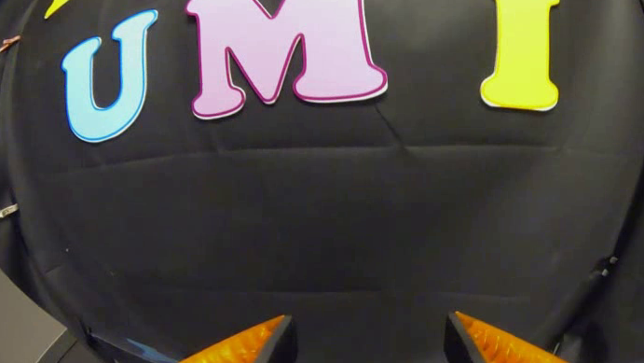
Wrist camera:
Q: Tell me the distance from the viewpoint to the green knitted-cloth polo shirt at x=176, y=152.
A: I can't tell, because I don't see any green knitted-cloth polo shirt.
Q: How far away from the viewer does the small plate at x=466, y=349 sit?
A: No small plate in view, so I can't say.
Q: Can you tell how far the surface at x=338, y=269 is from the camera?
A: Approximately 58.7 centimetres
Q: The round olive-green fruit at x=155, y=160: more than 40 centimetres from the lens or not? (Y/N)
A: I can't spot any round olive-green fruit.
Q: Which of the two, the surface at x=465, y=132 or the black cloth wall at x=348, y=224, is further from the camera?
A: The black cloth wall at x=348, y=224
